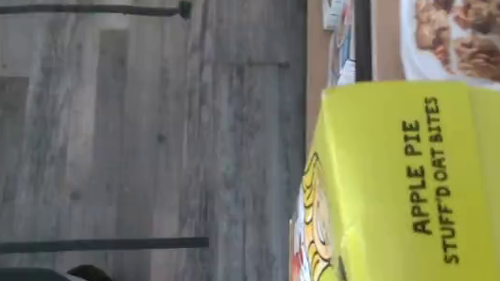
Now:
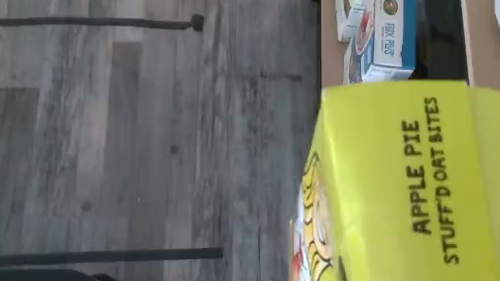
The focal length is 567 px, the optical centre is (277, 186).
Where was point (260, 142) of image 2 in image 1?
[246, 131]
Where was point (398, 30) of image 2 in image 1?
hidden
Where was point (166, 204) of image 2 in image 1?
[153, 194]
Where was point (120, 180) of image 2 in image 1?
[108, 169]
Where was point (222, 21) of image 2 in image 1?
[210, 7]
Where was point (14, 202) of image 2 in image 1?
[6, 192]
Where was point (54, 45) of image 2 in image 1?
[42, 34]
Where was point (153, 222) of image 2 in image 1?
[140, 211]
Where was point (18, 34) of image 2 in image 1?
[7, 23]
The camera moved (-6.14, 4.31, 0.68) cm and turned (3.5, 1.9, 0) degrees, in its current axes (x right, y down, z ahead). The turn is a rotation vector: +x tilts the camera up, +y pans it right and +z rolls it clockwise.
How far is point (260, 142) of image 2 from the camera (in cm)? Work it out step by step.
Same point in image 1: (246, 131)
Lens distortion: small
With the camera's turn undone = (246, 131) rotated by (-3.5, -1.9, 0) degrees = (227, 166)
Parallax in x = 227 - 260 = -33 px
Pixels from centre = 227 - 277 = -50 px
Depth = (focal length * move right - pixels from centre * move ahead) / parallax = (567 * (-6.14) - (-50) * 0.68) / (-33) = (-3481.38 - (-34)) / (-33) = -3447.38 / (-33) = 104.5 cm
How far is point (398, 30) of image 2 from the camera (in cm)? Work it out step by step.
Same point in image 1: hidden, so can't triangulate
Depth by eye: about 81.8 cm
